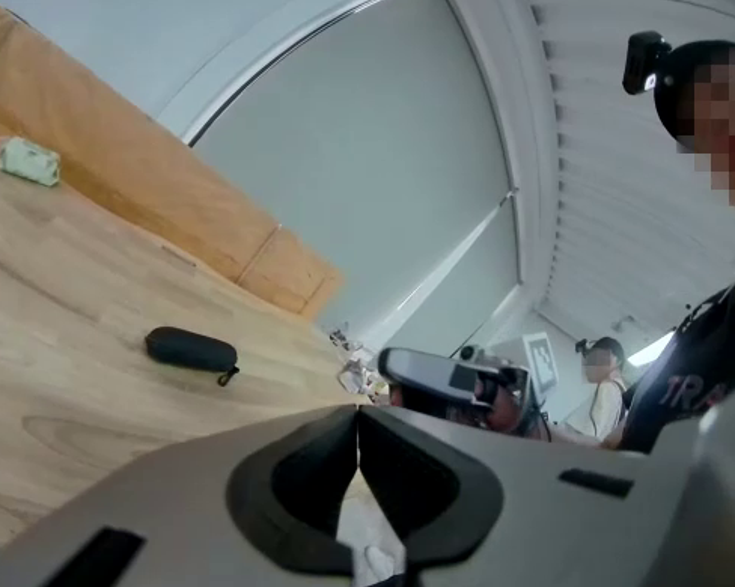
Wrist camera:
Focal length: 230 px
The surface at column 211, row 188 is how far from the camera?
560 millimetres

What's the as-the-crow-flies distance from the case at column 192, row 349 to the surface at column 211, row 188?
521 millimetres

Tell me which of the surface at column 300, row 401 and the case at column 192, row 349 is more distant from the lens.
the surface at column 300, row 401

